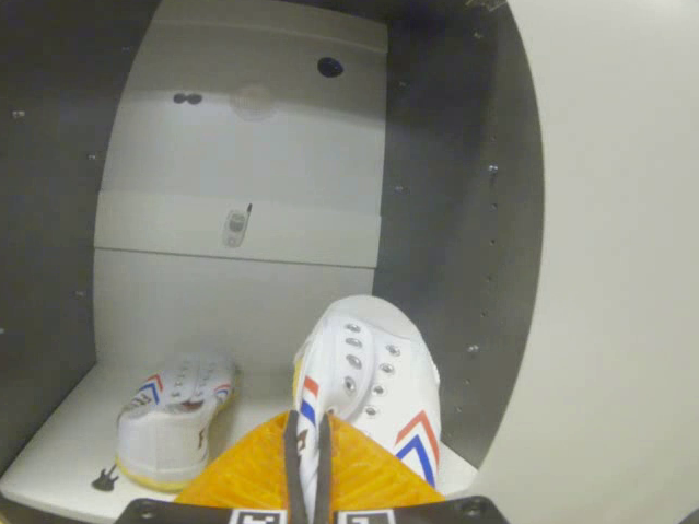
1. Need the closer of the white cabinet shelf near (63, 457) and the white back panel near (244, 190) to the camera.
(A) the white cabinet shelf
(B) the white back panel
A
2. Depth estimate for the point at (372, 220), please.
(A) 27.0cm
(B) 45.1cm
B
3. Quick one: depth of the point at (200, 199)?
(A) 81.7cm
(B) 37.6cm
B
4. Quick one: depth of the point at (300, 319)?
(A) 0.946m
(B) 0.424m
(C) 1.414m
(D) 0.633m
B
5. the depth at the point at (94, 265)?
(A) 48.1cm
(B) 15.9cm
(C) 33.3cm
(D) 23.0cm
C
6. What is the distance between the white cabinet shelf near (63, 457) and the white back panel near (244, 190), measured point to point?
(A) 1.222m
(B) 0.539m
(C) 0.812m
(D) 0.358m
D
